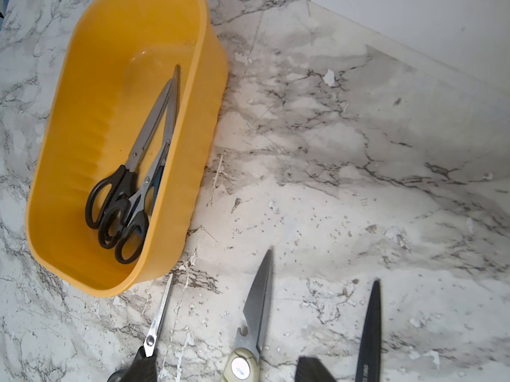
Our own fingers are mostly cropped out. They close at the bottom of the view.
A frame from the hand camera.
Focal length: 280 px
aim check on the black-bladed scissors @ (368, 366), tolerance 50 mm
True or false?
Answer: false
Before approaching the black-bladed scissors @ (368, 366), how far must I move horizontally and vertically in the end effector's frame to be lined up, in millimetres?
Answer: right by 98 mm and down by 73 mm
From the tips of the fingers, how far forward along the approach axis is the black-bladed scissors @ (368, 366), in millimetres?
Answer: about 60 mm
